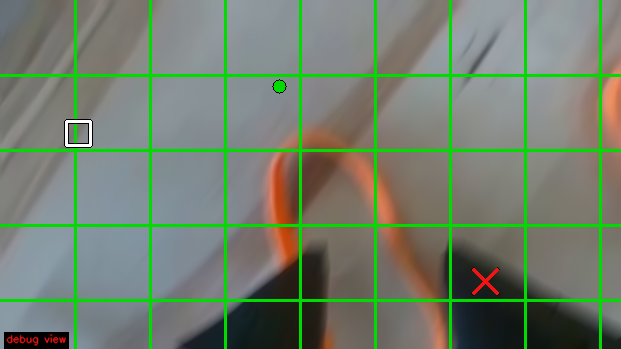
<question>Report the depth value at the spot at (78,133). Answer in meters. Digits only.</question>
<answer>0.119</answer>
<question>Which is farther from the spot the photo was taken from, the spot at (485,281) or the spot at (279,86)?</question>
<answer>spot at (279,86)</answer>
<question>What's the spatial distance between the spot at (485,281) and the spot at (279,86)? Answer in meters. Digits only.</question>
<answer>0.067</answer>
